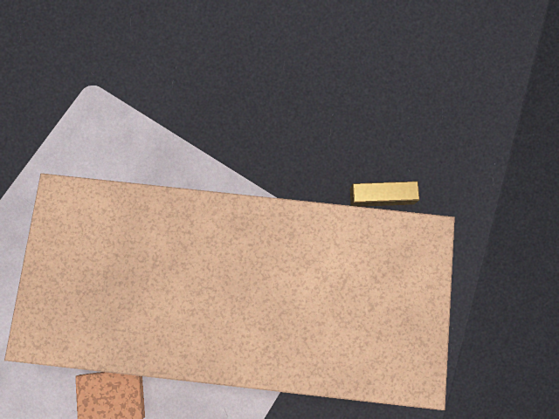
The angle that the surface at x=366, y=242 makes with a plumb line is 90°.
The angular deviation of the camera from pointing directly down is 11°.
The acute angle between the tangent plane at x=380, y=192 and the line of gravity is 90°.
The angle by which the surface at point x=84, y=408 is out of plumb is 90°.
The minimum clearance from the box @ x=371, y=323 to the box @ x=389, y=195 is 36 mm.
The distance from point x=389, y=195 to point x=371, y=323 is 195 mm.
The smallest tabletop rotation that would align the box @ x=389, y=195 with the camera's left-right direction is 2°.
